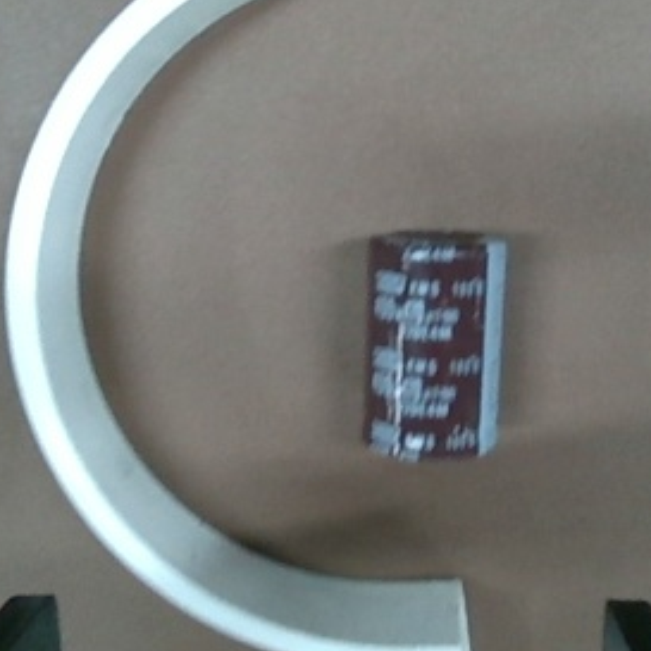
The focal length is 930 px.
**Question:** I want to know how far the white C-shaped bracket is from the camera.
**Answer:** 21.4 centimeters

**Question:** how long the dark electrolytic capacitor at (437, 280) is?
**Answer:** 4.8 centimeters

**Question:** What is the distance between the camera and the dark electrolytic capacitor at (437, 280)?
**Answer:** 18.9 centimeters

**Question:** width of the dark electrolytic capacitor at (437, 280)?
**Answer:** 2.8 centimeters

